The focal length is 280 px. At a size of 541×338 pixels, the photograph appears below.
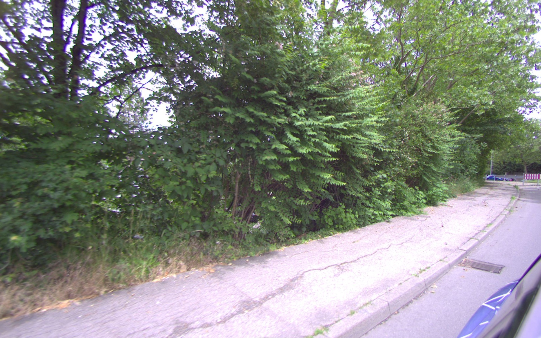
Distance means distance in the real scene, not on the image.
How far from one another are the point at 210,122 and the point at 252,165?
37.1 inches

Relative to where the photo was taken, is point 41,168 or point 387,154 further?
point 387,154

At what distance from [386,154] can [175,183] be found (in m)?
5.95

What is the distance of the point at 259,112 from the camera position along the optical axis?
3952mm

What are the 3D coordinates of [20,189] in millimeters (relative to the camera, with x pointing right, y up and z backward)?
(-2447, -227, -2779)

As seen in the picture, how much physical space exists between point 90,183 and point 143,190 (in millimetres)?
809

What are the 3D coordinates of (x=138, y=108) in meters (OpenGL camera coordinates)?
(-3.88, 1.68, -8.47)

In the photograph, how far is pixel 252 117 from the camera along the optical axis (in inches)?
160

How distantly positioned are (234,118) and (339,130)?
2.11 metres

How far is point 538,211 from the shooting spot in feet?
30.2

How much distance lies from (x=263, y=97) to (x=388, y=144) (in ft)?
13.4

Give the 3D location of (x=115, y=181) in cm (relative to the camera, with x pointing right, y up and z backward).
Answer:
(-197, -20, -365)

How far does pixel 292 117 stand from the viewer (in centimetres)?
438

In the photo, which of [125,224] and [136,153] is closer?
[136,153]

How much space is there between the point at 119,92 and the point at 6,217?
7.01 metres

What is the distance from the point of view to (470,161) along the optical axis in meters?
17.2

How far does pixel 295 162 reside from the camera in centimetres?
486

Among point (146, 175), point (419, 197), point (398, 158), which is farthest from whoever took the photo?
point (419, 197)

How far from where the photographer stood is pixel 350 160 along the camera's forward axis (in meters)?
6.45

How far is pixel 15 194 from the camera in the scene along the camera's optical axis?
10.0 ft

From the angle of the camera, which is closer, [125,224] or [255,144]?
[255,144]

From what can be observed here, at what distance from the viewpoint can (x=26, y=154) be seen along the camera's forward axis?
326 centimetres

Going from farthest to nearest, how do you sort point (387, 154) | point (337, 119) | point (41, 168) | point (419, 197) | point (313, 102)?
point (419, 197) → point (387, 154) → point (337, 119) → point (313, 102) → point (41, 168)
